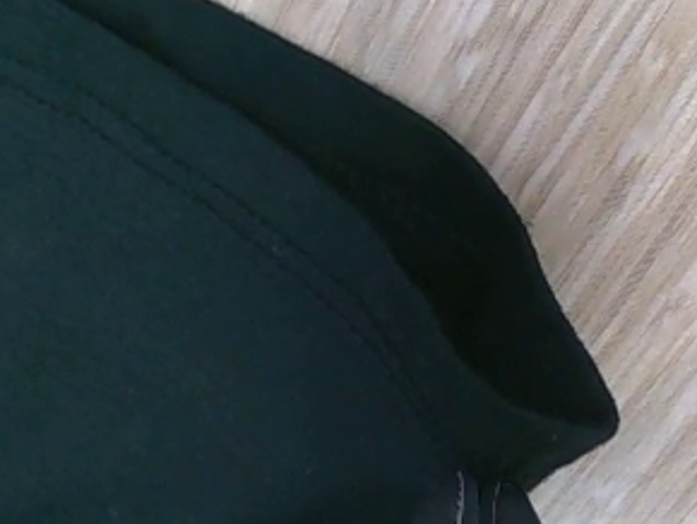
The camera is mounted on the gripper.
camera-to-surface at [335, 212] minus camera-to-surface at [568, 51] in inches? Number only. 1.0
Where along the depth axis is the surface at [484, 388], counting from the camera in inches? Number only. 7.2
I'd like to know the distance between the surface at [392, 323] and the surface at [484, 388]. [inches] Number only. 0.9
From this vantage point, how far off is the surface at [392, 323] in inches? Number only. 7.5
depth from camera for the surface at [222, 335]
[inches] Number only. 8.0
Tell me which of the surface at [325, 421] and the surface at [585, 272] is more distant from the lens. surface at [325, 421]
